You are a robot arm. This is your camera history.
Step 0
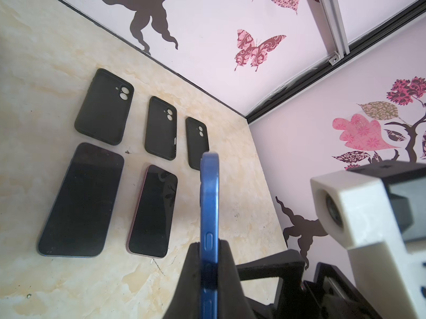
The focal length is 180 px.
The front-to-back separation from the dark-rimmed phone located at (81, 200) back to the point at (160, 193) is 9.6 cm.
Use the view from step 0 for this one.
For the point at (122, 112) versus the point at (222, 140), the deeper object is the point at (222, 140).
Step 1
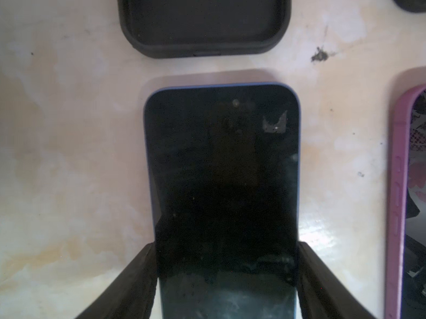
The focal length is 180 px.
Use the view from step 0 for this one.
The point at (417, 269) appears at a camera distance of 8.2 cm.
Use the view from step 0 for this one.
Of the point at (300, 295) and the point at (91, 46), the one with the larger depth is the point at (91, 46).
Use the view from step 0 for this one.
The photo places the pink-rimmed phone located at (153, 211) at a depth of 31.5 cm.
